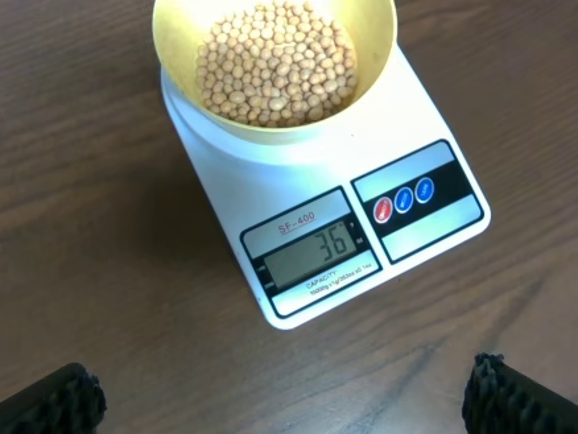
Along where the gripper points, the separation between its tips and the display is 15.1cm.
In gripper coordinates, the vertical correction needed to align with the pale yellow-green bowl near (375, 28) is 7.3cm up.
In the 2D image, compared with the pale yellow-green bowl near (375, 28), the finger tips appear lower.
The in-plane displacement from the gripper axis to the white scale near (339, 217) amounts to 3.2cm to the right and 2.8cm down.
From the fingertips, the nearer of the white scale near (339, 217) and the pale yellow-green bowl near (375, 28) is the white scale.
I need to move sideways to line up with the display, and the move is 2.3cm to the right.
